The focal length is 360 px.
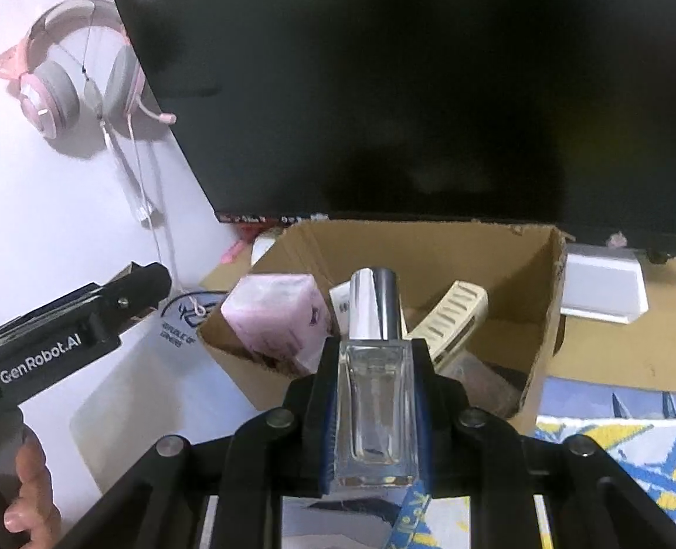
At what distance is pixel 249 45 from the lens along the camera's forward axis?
246 mm

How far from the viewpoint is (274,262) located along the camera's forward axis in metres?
0.324

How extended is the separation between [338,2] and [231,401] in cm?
35.1

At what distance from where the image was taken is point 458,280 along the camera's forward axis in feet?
0.954

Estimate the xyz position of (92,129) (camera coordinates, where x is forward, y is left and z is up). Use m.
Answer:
(0.388, 0.346, 0.192)

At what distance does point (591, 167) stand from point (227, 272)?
19.18 inches

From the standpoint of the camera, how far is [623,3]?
0.344 feet

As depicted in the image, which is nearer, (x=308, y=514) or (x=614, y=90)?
(x=614, y=90)

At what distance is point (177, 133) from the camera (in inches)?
14.67

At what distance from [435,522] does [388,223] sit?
22.9 cm

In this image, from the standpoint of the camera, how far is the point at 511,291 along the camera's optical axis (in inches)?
10.66

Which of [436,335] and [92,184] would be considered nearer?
[436,335]

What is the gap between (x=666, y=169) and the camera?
0.154m

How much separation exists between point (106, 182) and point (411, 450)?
51.4 cm

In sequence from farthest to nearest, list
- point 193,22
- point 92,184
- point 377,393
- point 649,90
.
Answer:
1. point 92,184
2. point 193,22
3. point 649,90
4. point 377,393

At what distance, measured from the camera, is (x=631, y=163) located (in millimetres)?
168

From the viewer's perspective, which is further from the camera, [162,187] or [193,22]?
[162,187]

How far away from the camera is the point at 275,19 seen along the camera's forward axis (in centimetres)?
21.8

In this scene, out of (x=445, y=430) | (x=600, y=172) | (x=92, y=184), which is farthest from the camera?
(x=92, y=184)

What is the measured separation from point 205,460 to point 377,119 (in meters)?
0.242

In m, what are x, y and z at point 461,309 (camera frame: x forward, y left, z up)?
(0.262, -0.093, -0.027)

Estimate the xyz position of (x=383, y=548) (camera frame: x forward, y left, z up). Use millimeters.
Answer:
(189, -24, -183)
